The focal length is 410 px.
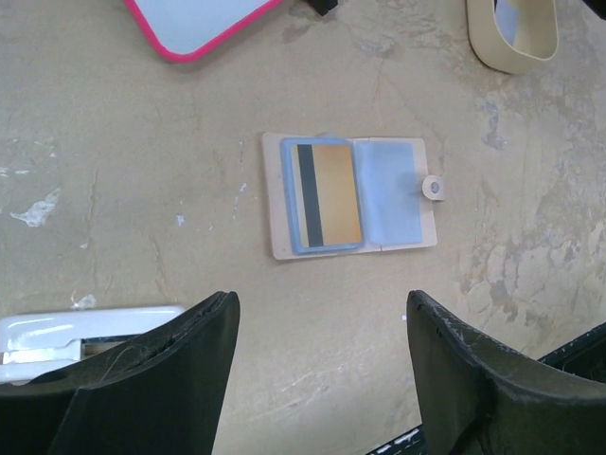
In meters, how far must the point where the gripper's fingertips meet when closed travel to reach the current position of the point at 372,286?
0.219

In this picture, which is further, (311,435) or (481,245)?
(481,245)

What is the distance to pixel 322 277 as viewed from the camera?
343mm

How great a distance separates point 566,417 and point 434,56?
44.3cm

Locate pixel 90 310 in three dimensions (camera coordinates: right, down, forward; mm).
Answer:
(-129, 51, 261)

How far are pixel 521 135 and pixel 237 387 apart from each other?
15.97 inches

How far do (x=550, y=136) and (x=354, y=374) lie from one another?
37.6 cm

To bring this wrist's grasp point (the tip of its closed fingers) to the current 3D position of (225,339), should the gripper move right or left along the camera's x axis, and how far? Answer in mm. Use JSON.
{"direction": "left", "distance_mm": 31}

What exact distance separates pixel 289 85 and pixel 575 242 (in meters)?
0.385

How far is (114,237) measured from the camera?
294 millimetres

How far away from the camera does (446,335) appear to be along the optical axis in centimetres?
9.5

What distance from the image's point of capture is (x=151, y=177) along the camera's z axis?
1.010 ft

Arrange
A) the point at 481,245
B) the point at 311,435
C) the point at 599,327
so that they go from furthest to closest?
the point at 599,327, the point at 481,245, the point at 311,435

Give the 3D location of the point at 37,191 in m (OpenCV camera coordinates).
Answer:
(-0.173, -0.024, 0.282)

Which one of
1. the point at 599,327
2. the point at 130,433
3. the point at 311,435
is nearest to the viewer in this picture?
the point at 130,433

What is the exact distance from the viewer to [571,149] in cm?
48.2

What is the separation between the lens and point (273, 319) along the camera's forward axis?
0.324 meters

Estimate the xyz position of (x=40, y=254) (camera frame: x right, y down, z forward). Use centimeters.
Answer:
(-16.8, 1.7, 27.8)

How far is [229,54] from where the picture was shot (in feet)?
1.122

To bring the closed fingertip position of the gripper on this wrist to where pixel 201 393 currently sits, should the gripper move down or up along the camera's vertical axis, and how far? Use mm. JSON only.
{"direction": "down", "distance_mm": 17}

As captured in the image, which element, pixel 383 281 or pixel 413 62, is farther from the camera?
pixel 413 62

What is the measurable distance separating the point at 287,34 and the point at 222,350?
0.313m

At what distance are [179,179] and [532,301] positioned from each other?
0.381 meters

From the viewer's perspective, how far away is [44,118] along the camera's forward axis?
0.951 ft

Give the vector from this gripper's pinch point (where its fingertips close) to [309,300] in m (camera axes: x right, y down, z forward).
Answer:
(-0.001, 0.033, 0.188)

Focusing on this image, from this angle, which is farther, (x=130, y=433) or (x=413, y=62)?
(x=413, y=62)

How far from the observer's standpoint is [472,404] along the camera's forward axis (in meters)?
0.074
